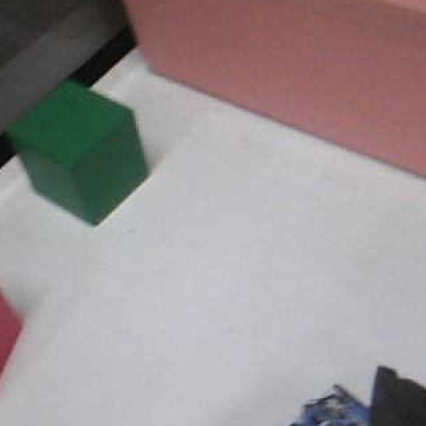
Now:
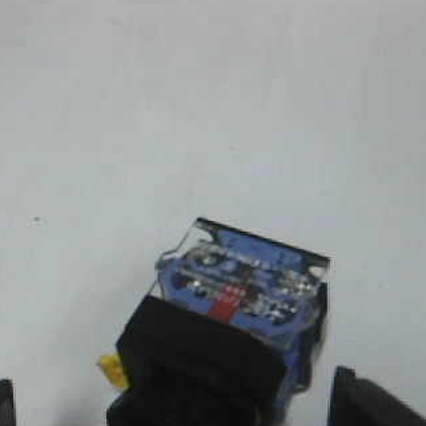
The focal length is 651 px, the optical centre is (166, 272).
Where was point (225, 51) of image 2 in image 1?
[384, 241]
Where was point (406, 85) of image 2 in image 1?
out of view
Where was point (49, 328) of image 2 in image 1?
[224, 406]
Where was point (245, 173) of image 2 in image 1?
[373, 341]
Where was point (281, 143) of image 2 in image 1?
[403, 326]
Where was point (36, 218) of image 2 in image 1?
[229, 328]
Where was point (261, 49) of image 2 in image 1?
[409, 248]
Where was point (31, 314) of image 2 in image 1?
[214, 394]
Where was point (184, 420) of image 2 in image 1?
out of view
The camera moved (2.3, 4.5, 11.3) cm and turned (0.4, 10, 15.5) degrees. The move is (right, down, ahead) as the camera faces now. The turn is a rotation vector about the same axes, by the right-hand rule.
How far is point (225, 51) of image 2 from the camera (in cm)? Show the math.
Match in image 1: (384, 241)
Lens distortion: small
Without the rotation = (384, 241) rotated by (-0.4, -10, -15.5) degrees = (250, 207)
Shift in y = 207 - 51 = 156 px
Pixels from centre = 207 - 272 = -65 px
Depth = (focal length * move down - pixels from centre * move ahead) / shift = (651 * 4.5 - (-65) * 11.3) / 156 = (2929.5 - (-734.5)) / 156 = 3664 / 156 = 23.5 cm
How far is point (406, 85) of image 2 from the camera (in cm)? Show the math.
Match in image 1: out of view, so can't triangulate
Depth by eye ≈ 20.7 cm
